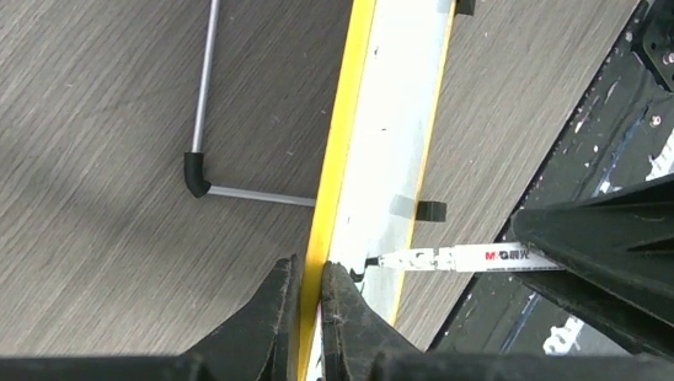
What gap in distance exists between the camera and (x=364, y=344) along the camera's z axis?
85 mm

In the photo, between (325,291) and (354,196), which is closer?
(325,291)

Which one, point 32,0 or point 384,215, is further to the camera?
point 32,0

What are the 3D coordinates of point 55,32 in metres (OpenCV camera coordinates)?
(-0.143, -0.080, 0.265)

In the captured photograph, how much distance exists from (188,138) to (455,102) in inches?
7.57

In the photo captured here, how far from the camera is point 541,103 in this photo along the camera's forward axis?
0.425 m

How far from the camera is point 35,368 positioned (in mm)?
32

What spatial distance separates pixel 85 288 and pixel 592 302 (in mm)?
243

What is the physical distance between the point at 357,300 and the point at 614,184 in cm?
43.2

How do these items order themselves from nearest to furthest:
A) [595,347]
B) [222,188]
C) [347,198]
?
[347,198] < [222,188] < [595,347]

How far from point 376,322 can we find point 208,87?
0.237 meters

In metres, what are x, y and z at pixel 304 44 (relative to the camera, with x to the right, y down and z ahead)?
(-0.020, -0.089, 0.329)

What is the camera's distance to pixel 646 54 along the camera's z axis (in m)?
0.469

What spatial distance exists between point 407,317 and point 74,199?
9.19 inches

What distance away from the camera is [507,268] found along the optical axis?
19.0 centimetres

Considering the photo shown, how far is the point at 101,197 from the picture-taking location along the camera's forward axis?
279 mm

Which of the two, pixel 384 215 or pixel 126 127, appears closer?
pixel 384 215

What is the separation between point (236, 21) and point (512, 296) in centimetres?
29.3

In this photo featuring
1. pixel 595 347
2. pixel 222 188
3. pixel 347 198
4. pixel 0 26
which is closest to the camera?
pixel 347 198

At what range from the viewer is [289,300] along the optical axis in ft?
0.360

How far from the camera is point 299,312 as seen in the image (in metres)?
0.101

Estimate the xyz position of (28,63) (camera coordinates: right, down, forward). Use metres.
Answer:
(-0.154, -0.064, 0.260)

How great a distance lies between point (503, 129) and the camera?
409 millimetres
